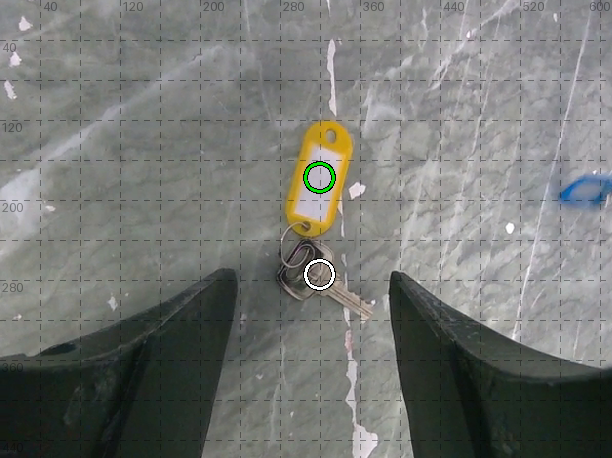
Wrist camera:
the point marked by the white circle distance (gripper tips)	0.025 m
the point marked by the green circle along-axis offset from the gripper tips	0.041 m
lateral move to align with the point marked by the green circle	Left: 0.005 m
